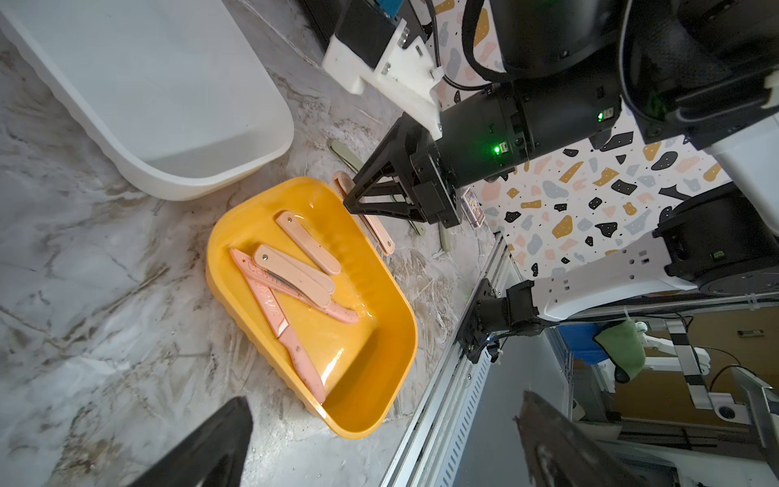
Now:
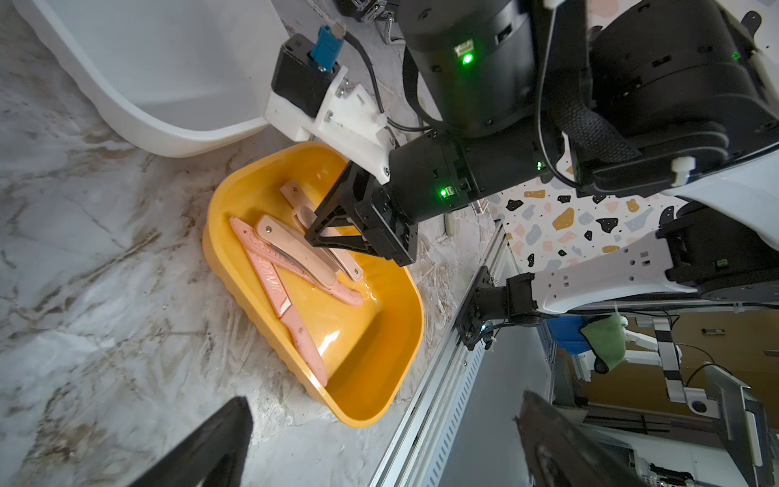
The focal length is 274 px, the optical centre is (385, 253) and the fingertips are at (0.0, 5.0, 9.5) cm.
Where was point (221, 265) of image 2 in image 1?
[220, 292]
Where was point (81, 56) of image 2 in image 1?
[99, 125]
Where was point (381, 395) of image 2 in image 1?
[378, 407]
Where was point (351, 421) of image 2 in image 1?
[346, 433]
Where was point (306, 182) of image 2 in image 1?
[299, 212]
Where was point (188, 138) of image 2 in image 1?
[191, 185]
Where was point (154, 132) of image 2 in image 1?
[162, 182]
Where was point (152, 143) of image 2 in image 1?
[161, 191]
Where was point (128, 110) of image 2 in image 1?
[136, 165]
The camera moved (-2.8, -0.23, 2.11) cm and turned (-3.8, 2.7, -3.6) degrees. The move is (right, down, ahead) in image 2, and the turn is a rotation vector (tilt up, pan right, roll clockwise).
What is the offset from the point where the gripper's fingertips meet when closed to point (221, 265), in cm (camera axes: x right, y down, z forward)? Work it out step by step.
Match in image 1: (220, 292)
Lens distortion: small
Without the rotation = (220, 292) rotated by (3.8, -2.7, 3.6) degrees = (201, 263)
Parallax in x = 201 - 221 = -20 px
Pixels from centre = 201 - 385 = -184 px
Depth = (focal length * move right - pixels from centre * move ahead) / parallax = (274 * (-2.8) - (-184) * 2.11) / (-20) = (-767.2 - (-388.24)) / (-20) = -378.96 / (-20) = 18.9 cm
Right of the camera = (x - centre x) * depth / focal length = (221 - 385) * 18.9 / 274 = -11.3 cm
Down from the camera = (y - centre y) * depth / focal length = (265 - 253) * 18.9 / 274 = 0.8 cm
From the fingertips = (right, down, depth) - fingertips = (-11.3, 0.8, 18.9) - (0.0, 5.0, 9.5) = (-11.3, -4.2, 9.4) cm
Between the fingers? no
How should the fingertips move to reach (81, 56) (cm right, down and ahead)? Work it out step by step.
Match in image 1: (99, 125)
Lens distortion: small, but non-square pixels can throw off triangulation
Depth by eye ≈ 15.1 cm
Right of the camera ≈ -16.7 cm
Down from the camera ≈ -10.2 cm
From the fingertips = (right, down, depth) - fingertips = (-16.7, -10.2, 15.1) - (0.0, 5.0, 9.5) = (-16.7, -15.2, 5.6) cm
Between the fingers? no
